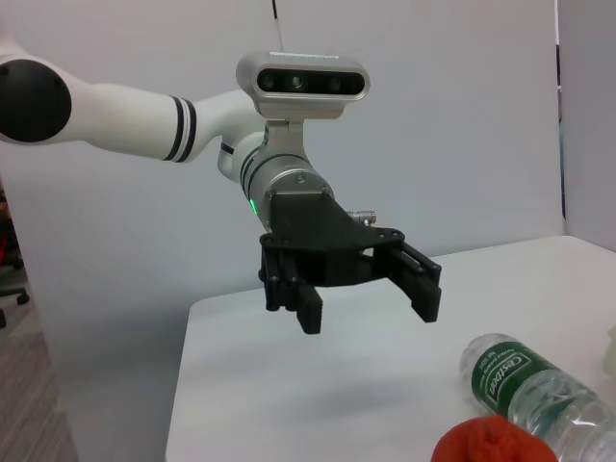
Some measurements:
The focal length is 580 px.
- direct distance the bottle @ (534, 385)–the surface at (470, 366): 7 cm
- lens-to-bottle @ (534, 385) distance: 43 cm
- depth at the surface at (428, 45): 86 cm
- the surface at (597, 204) ↔ the surface at (428, 45) distance: 34 cm
- more remote of the surface at (327, 335) and the surface at (128, 31): the surface at (128, 31)
- camera range to the surface at (177, 53): 82 cm
- dist the surface at (327, 335) to the surface at (177, 53): 45 cm
